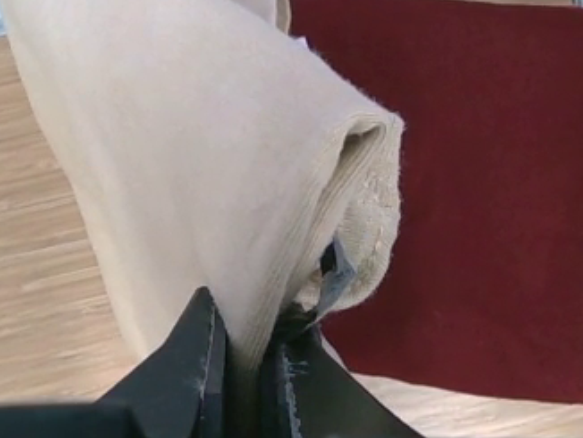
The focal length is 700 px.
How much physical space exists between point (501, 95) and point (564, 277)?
4.09 inches

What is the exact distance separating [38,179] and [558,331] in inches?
12.15

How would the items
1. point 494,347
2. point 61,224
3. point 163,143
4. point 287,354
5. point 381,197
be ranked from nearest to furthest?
point 287,354 < point 381,197 < point 163,143 < point 494,347 < point 61,224

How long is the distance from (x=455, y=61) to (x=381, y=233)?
0.270m

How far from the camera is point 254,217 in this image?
0.425 ft

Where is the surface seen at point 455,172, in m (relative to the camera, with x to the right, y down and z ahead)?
(0.088, -0.025, 0.383)

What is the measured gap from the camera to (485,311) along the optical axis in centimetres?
37.9

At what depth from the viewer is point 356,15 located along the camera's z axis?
0.385 metres

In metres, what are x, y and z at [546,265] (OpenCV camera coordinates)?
(0.137, 0.025, 0.383)

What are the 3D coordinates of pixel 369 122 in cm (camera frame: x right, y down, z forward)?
(1.4, -1.7, 12.5)

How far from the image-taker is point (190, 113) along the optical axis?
5.85 inches

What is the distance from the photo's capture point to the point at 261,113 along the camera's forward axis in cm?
13.5

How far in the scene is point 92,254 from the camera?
1.352ft

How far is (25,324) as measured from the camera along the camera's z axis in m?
0.408

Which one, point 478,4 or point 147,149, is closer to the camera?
point 147,149

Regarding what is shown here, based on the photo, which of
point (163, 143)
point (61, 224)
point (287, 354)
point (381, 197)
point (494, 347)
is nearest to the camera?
point (287, 354)

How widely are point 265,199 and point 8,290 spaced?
328 mm

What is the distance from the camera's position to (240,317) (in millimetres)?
122

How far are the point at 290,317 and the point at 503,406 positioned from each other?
340mm

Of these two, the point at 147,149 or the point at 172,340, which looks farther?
the point at 147,149

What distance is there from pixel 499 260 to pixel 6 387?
0.956 feet

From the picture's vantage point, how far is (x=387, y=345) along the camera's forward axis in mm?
377
